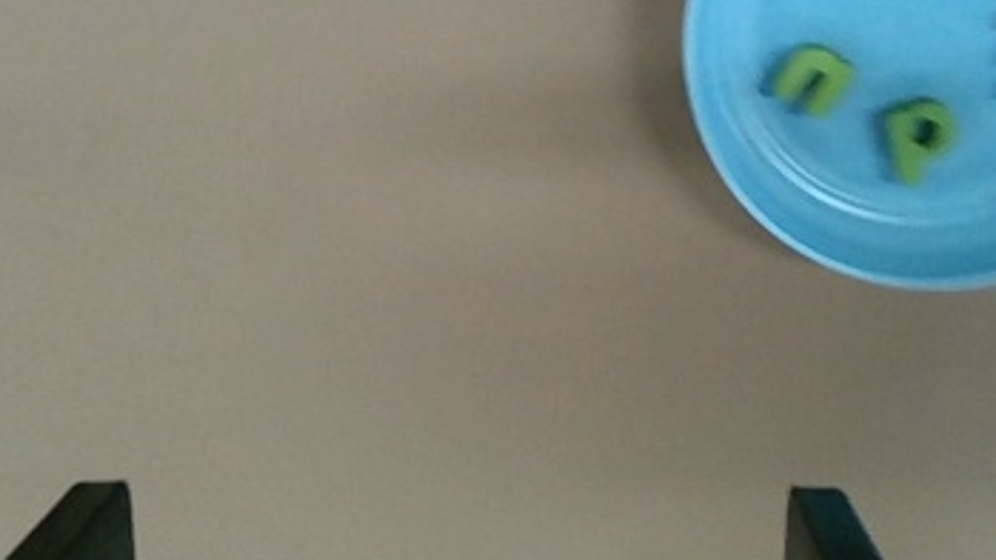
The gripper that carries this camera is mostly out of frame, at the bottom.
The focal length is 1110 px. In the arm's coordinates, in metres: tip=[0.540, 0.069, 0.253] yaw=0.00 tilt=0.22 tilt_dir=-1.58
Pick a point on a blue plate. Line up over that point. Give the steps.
Blue plate: at (971, 12)
Spot straight below the gripper: (500, 82)
Gap right in the picture ≈ 0.175 m
Gap up in the picture ≈ 0.025 m
Picture right, in the arm's axes = (cos(yaw), sin(yaw)) = (cos(0.00), sin(0.00)) = (1.000, 0.000)
Picture up, in the arm's axes = (-sin(yaw), cos(yaw)) = (0.000, 1.000)
Move = gap right × picture right + gap up × picture up = 0.175 × (1.000, 0.000) + 0.025 × (0.000, 1.000) = (0.175, 0.025) m
Goal = tip + move = (0.540, 0.069) + (0.175, 0.025) = (0.715, 0.094) m
Distance to move = √(0.175² + 0.025²) = 0.177 m
Already lined up (within 0.02 m)? 0.177 ≥ 0.02, so no
